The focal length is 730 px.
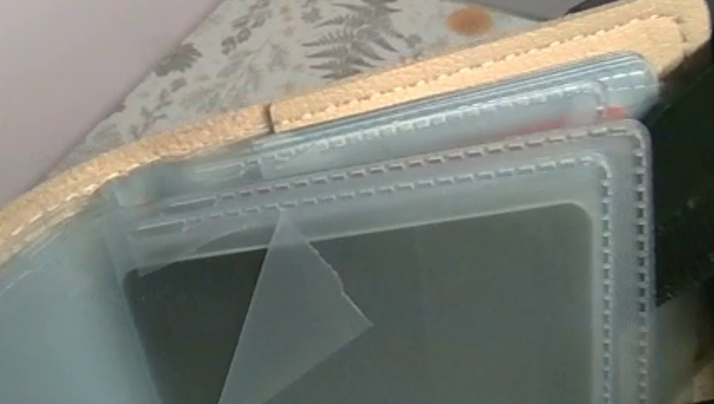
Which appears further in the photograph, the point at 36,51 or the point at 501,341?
the point at 36,51

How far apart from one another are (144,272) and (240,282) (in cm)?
1.2

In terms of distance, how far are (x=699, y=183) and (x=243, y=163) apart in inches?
1.97

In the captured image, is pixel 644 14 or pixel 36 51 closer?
pixel 644 14

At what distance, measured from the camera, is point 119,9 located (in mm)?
696

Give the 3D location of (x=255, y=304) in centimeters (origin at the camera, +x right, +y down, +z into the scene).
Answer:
(-1.3, 1.3, 8.8)

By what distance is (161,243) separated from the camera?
0.086 m

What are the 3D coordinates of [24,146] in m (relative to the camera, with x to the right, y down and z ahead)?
(-0.313, -0.052, 0.645)

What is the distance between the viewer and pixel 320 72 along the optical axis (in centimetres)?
74.2

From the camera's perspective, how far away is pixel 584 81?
0.310ft

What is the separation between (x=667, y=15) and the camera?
9.9 cm

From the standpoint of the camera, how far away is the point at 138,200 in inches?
3.34

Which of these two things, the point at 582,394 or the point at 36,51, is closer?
the point at 582,394

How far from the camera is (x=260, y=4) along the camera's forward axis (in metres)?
0.824

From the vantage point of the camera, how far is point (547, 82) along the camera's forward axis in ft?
0.306

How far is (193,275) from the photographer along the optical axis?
0.286 ft

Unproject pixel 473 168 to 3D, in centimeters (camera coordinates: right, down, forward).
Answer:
(1.2, -0.4, 8.3)

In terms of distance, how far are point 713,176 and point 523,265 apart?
2.2 cm

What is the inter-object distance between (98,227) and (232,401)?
0.029m

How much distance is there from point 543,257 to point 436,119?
2.0 cm
